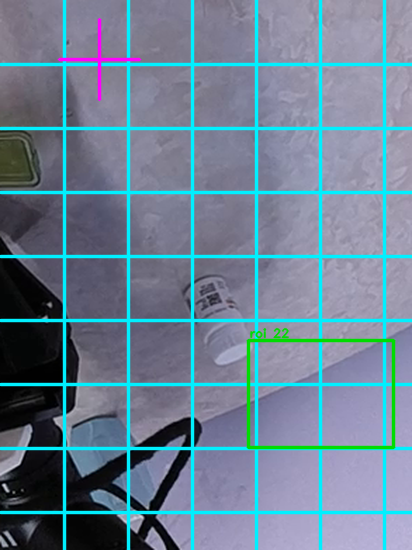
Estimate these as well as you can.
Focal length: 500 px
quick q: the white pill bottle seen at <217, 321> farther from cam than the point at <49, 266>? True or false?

true

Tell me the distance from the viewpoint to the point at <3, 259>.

approximately 21.8 centimeters

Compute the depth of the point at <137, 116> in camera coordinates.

approximately 22.3 centimeters

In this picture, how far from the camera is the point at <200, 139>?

approximately 25.1 centimeters

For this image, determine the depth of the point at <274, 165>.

approximately 28.9 centimeters

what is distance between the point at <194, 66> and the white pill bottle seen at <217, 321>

approximately 18.3 centimeters

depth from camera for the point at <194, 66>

approximately 21.2 centimeters

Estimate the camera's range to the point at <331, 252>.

approximately 40.7 centimeters

